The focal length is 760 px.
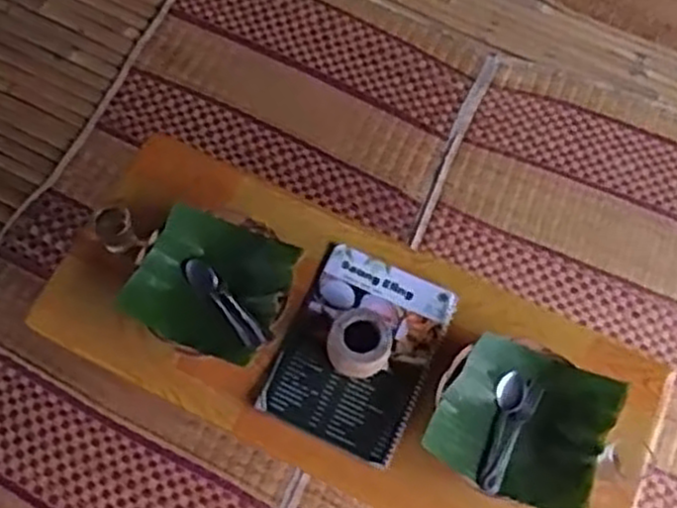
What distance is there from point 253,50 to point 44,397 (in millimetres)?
902

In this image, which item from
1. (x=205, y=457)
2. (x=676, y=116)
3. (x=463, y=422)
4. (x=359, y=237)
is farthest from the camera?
(x=676, y=116)

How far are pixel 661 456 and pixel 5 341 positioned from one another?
1.27 metres

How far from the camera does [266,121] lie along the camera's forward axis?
5.609 feet

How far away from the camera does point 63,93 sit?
5.539 feet

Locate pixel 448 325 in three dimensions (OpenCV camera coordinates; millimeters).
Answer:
(173, 112, 1196)

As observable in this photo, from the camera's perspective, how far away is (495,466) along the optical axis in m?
1.09

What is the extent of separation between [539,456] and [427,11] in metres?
1.18

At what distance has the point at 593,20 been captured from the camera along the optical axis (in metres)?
1.89

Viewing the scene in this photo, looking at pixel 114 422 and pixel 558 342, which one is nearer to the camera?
pixel 558 342

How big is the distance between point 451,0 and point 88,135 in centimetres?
93.8

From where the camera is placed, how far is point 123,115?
166.4 centimetres

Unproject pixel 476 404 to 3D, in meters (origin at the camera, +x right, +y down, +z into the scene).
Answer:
(0.203, 0.221, 1.124)

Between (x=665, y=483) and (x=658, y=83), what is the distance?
0.92 m

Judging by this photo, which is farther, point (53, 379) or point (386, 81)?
point (386, 81)

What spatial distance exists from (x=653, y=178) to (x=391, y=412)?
935 millimetres

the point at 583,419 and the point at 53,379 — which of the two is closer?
the point at 583,419

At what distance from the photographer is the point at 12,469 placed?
4.470 feet

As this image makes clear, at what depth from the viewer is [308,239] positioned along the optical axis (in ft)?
4.11

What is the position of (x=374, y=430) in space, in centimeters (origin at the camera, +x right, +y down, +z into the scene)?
(5.4, 26.3, 113.8)

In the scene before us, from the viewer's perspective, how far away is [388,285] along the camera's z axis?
1.22 m

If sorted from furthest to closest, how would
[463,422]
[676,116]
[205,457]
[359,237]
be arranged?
[676,116] > [205,457] > [359,237] > [463,422]

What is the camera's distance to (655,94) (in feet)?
5.90
